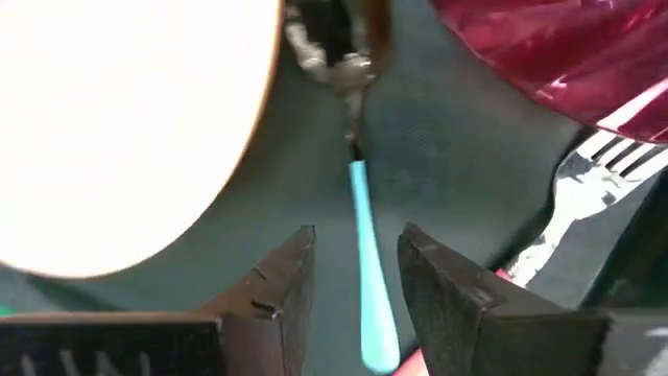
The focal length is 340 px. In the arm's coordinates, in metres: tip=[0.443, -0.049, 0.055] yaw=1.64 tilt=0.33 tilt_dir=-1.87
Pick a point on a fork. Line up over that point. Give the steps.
Fork: at (613, 162)
Where the gripper would land: (388, 202)
Gap right in the image ~ 0.085 m
Gap up in the image ~ 0.022 m
Image right, in the arm's axes = (cos(yaw), sin(yaw)) = (cos(1.64), sin(1.64)) = (-0.069, 0.998)
Image up, in the arm's axes = (-sin(yaw), cos(yaw)) = (-0.998, -0.069)
Move = gap right * image right + gap up * image up = 0.085 * (-0.069, 0.998) + 0.022 * (-0.998, -0.069) = (-0.028, 0.083) m
Target = tip + move = (0.443, -0.049) + (-0.028, 0.083) = (0.415, 0.034) m
Length of the move = sqrt((-0.028)**2 + 0.083**2) = 0.088 m
Already lined up (within 0.02 m)? 0.088 >= 0.02, so no
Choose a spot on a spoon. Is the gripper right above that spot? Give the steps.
Spoon: at (337, 31)
Where the gripper would land: (388, 202)
Gap right in the image ~ -0.022 m
Gap up in the image ~ 0.072 m
Image right, in the arm's axes = (cos(yaw), sin(yaw)) = (cos(1.64), sin(1.64)) = (-0.069, 0.998)
Image up, in the arm's axes = (-sin(yaw), cos(yaw)) = (-0.998, -0.069)
Move = gap right * image right + gap up * image up = -0.022 * (-0.069, 0.998) + 0.072 * (-0.998, -0.069) = (-0.070, -0.027) m
Target = tip + move = (0.443, -0.049) + (-0.070, -0.027) = (0.373, -0.076) m
Length of the move = sqrt((-0.070)**2 + (-0.027)**2) = 0.075 m
Lined up (within 0.02 m)? 0.075 >= 0.02, so no
